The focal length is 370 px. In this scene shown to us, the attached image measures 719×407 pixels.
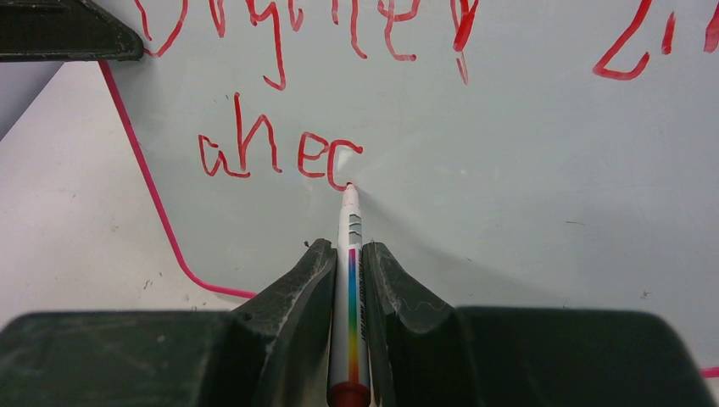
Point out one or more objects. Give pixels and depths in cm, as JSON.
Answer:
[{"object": "marker", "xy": [352, 224], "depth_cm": 15.5}]

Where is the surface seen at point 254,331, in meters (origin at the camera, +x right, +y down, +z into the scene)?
(-0.011, 0.014, 0.040)

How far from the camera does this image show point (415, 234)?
197 millimetres

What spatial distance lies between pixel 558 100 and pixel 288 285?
0.415ft

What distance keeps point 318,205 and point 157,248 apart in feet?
0.710

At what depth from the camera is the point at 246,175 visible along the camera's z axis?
21.8 centimetres

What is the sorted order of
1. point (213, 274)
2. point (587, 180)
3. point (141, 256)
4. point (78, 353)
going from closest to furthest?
point (78, 353) < point (587, 180) < point (213, 274) < point (141, 256)

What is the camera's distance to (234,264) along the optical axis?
26.0 cm

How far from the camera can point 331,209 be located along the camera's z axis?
8.18 inches

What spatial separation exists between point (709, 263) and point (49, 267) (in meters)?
0.515

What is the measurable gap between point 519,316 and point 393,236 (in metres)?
0.170

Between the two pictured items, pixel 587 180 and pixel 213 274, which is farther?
pixel 213 274

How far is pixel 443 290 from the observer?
0.208 m

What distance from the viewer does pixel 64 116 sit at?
46.7cm

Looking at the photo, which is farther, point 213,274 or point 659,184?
point 213,274

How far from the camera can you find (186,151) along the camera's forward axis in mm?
225

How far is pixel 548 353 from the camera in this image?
0.030m

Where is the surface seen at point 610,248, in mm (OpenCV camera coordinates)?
(115, 21, 166)
